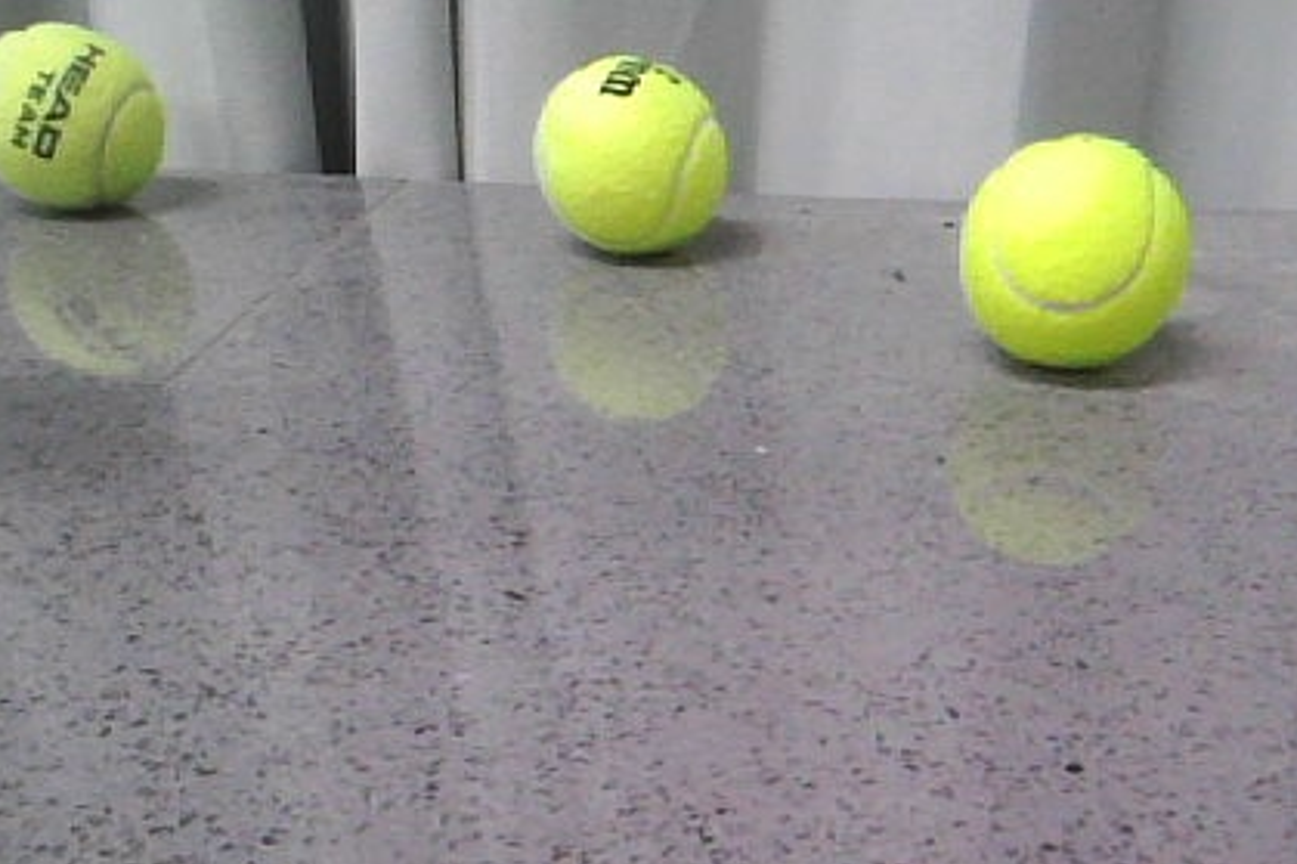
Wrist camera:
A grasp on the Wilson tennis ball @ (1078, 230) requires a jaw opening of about 6.5 cm.
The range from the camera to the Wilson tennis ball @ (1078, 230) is 42.2 cm.
